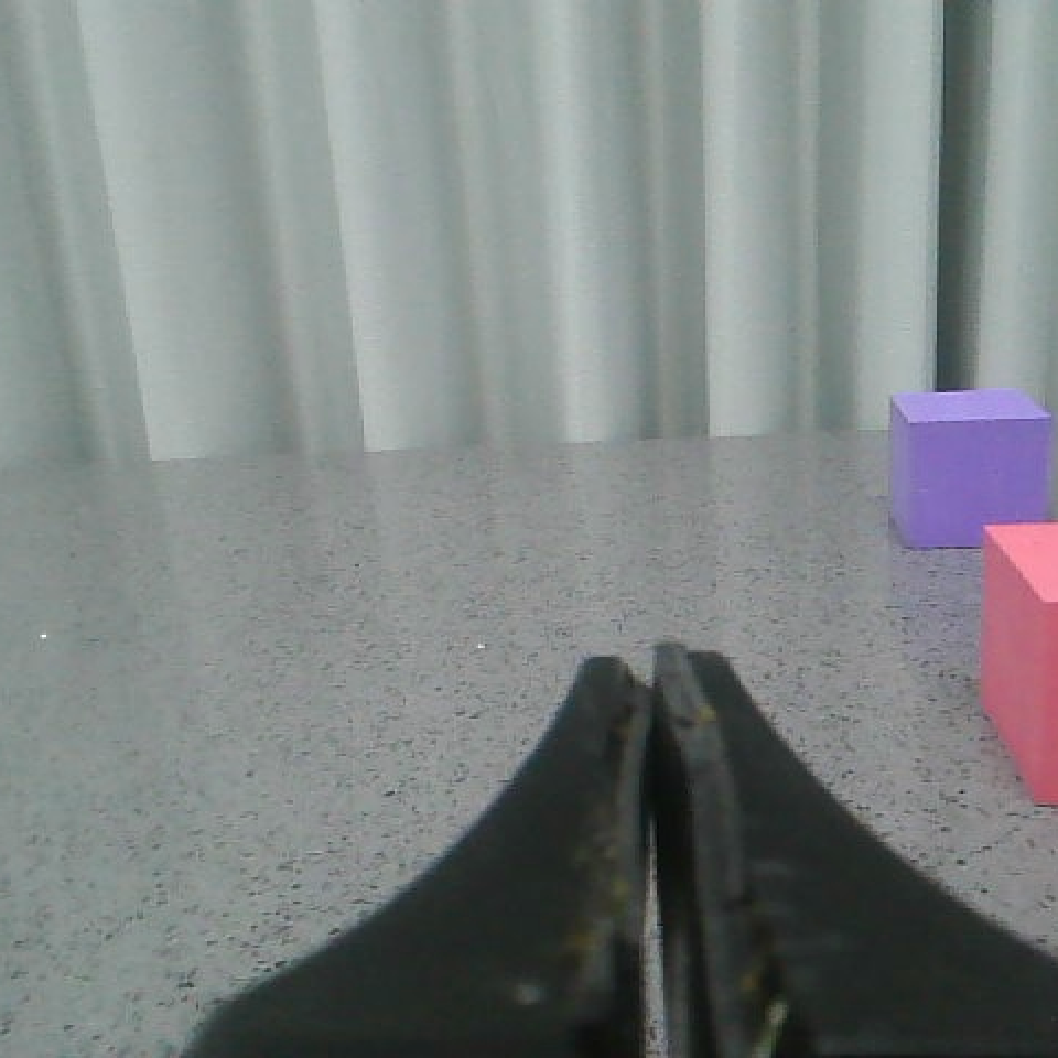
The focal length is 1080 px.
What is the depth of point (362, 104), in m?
0.665
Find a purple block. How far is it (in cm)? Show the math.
Pixel: (970, 450)
Endpoints: (891, 468), (1048, 468)
Apparent span = 1048 - 891 = 157 px
Real span ≈ 6.8 cm
Distance = focal length * real span / apparent span = 1080 * 6.8 / 157 = 46.8 cm
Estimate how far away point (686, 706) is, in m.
0.102
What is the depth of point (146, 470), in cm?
70.2
